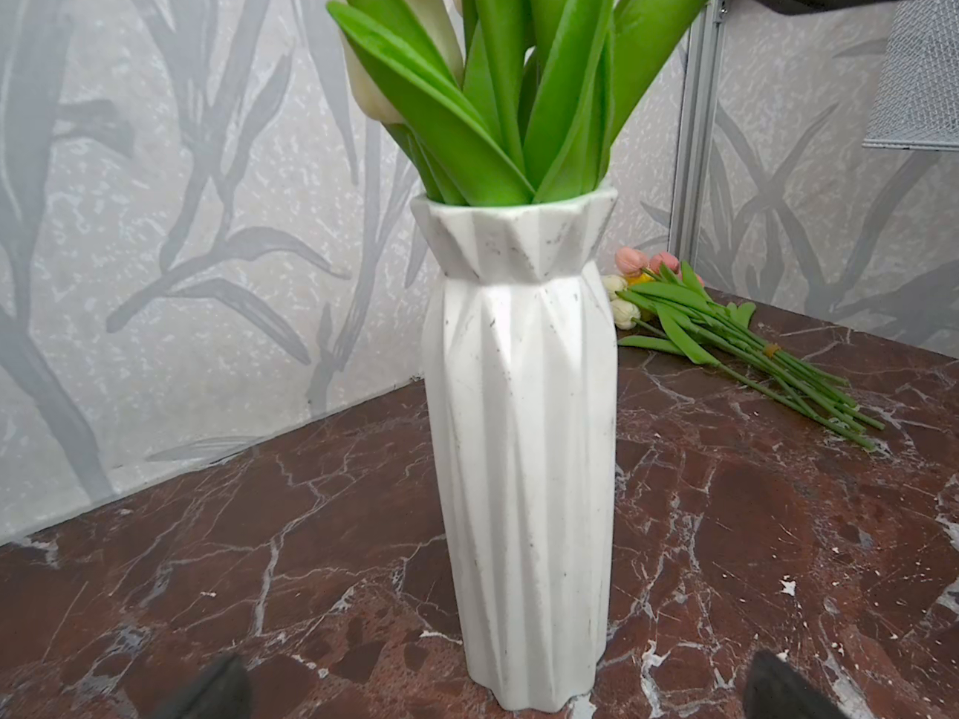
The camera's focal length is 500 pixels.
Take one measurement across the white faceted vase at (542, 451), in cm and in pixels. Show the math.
Actual size ≈ 6.5 cm
Edges: (436, 457), (614, 447)
Size in pixels = √((614 − 436)² + (457 − 447)²) = 178 px
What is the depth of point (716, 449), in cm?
43.9
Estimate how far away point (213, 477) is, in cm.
45.1
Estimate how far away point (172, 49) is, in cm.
39.0
